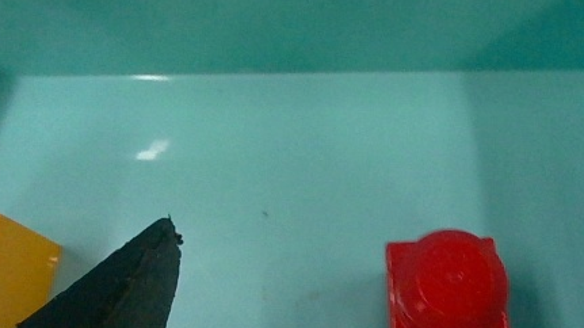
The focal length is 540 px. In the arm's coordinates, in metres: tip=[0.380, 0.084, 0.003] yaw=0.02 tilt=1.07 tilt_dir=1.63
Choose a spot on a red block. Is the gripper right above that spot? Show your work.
Red block: at (449, 298)
Going straight down, the gripper lands at: (403, 282)
Error right in the picture ≈ 0.010 m
Error up in the picture ≈ -0.004 m
Picture right, in the arm's axes = (cos(yaw), sin(yaw)) = (cos(0.02), sin(0.02)) = (1.000, 0.020)
Picture up, in the arm's axes = (-sin(yaw), cos(yaw)) = (-0.020, 1.000)
Move = error right * picture right + error up * picture up = 0.010 * (1.000, 0.020) + (-0.004) * (-0.020, 1.000) = (0.010, -0.004) m
New position = tip + move = (0.380, 0.084) + (0.010, -0.004) = (0.390, 0.080) m
Length of the move = sqrt(0.010^2 + (-0.004)^2) = 0.011 m
Lined up (within 0.02 m)? 0.011 < 0.02, so yes
